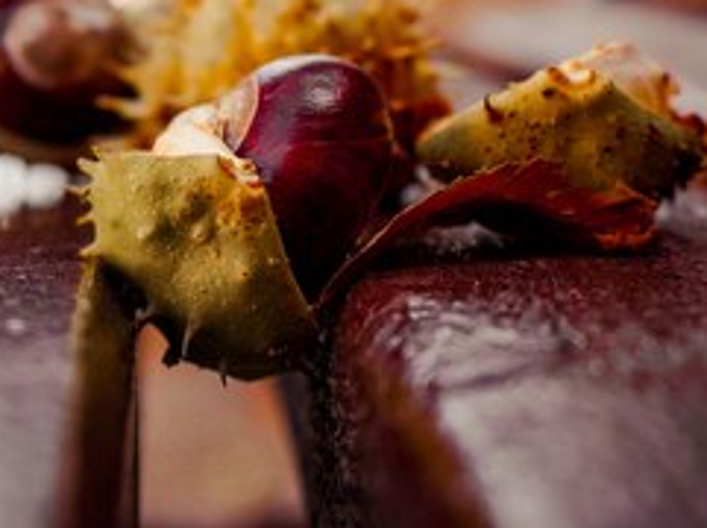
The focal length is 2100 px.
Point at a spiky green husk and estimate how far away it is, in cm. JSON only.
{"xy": [283, 27], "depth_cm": 34.1}
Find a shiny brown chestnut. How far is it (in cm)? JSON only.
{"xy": [315, 154], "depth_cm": 28.9}
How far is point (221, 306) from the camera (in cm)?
27.7
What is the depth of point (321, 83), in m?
0.30
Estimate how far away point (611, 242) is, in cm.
28.7
